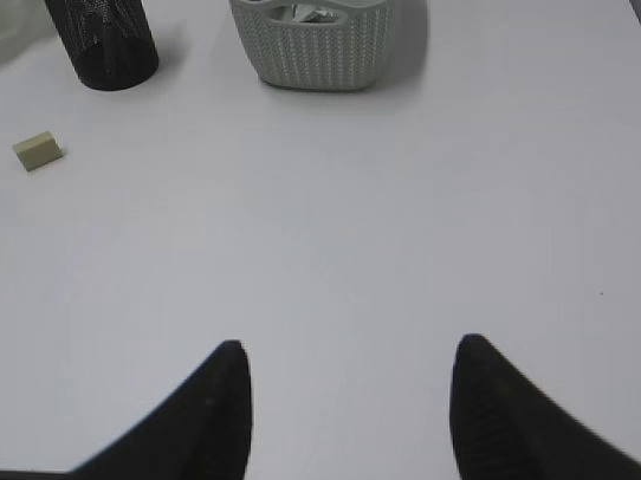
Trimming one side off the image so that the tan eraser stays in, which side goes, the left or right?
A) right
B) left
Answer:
A)
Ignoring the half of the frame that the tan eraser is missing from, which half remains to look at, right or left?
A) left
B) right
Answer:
A)
